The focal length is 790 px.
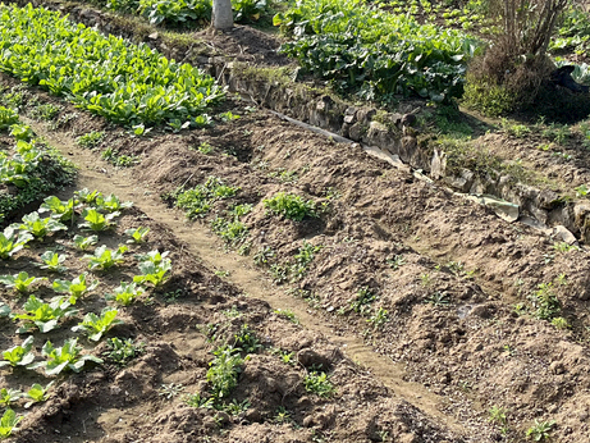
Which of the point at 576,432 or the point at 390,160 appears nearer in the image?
the point at 576,432

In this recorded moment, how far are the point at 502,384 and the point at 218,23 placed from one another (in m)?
7.76

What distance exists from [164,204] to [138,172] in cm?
68

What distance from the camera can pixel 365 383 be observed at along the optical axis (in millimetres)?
4829

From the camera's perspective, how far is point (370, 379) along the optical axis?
16.1 ft

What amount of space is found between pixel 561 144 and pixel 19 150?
5139 millimetres

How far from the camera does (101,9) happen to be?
1247cm

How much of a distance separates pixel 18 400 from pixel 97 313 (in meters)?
0.93

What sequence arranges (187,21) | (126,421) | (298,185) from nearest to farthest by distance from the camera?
(126,421)
(298,185)
(187,21)

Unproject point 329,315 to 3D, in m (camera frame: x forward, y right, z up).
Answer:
(5.84, 0.26, -0.69)

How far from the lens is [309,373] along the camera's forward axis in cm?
489

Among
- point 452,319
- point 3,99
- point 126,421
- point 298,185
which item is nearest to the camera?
point 126,421

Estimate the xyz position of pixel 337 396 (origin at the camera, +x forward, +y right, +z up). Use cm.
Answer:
(472, 25, -103)

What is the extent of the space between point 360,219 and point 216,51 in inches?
181

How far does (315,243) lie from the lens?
6439 millimetres

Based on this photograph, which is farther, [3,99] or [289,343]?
[3,99]

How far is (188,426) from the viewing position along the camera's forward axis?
4273mm

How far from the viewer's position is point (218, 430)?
14.1 feet

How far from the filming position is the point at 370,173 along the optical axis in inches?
291

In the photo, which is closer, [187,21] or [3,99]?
[3,99]

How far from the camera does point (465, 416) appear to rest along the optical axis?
4.88 meters

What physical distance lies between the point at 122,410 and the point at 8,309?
1.34 m

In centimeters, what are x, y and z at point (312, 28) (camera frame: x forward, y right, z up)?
(993, 23, 245)
